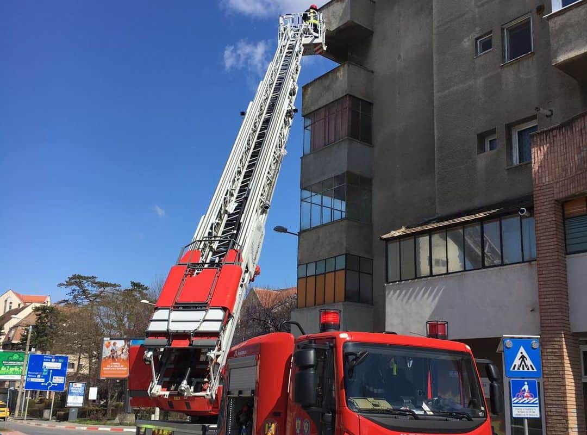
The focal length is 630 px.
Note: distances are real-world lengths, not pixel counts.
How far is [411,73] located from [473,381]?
21.2m

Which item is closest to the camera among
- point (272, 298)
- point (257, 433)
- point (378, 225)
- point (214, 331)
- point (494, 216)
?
point (257, 433)

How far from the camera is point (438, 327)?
866 centimetres

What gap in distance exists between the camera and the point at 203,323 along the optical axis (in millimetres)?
11859

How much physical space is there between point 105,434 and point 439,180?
19.7 meters

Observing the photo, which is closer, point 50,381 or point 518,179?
point 518,179

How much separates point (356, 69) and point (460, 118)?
24.4 ft

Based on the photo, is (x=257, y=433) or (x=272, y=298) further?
(x=272, y=298)

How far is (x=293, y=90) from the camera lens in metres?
19.7

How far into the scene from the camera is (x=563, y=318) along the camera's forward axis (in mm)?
15117

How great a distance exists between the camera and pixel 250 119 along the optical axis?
59.9 ft

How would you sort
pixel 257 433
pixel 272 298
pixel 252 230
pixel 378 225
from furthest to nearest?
1. pixel 272 298
2. pixel 378 225
3. pixel 252 230
4. pixel 257 433

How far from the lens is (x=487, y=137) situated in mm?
21875

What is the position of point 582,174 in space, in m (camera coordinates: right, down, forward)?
(7.01, -1.03, 15.20)

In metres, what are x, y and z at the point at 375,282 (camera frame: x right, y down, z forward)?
(3.41, 2.71, 26.17)

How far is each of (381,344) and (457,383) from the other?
1.10 m

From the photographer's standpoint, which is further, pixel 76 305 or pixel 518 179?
pixel 76 305

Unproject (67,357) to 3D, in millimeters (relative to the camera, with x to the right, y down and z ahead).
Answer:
(-16109, 9984, 44750)

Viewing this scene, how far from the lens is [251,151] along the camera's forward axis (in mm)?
17328

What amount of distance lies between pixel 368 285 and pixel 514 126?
890 centimetres

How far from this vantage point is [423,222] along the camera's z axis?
22047 millimetres

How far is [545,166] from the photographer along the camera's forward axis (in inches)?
640

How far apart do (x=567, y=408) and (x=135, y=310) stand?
4233 centimetres
